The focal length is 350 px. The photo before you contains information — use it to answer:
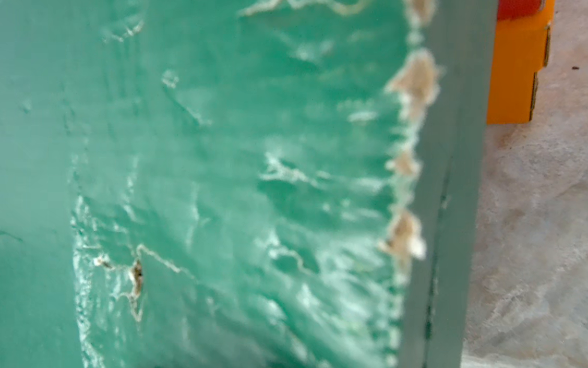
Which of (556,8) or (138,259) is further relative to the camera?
(556,8)

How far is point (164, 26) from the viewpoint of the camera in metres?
0.068

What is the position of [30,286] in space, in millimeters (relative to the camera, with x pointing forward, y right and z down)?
(124, -98, 36)

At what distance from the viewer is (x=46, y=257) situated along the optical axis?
4.50 inches

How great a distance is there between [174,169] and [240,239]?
2.1cm

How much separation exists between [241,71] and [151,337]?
64 mm

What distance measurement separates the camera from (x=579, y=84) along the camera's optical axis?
0.285m

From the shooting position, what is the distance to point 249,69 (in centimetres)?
5.8

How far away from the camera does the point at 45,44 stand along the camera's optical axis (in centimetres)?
9.9

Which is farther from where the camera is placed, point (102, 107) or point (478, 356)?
point (478, 356)

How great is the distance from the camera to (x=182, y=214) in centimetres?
7.2

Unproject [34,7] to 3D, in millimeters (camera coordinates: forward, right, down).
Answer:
(100, -75, -47)

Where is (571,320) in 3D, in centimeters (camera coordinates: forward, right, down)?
(24.6, 18.9, 8.8)

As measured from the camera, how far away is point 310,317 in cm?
5.9

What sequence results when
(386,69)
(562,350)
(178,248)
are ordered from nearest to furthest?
(386,69) → (178,248) → (562,350)

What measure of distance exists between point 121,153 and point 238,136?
39 mm

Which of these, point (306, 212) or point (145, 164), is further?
point (145, 164)

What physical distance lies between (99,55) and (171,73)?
1.09 inches

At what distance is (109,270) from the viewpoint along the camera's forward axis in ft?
0.302

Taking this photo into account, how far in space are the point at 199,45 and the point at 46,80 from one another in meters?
0.067

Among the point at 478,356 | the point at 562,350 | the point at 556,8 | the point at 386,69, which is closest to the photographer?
the point at 386,69

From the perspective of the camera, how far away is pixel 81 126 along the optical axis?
3.61 inches
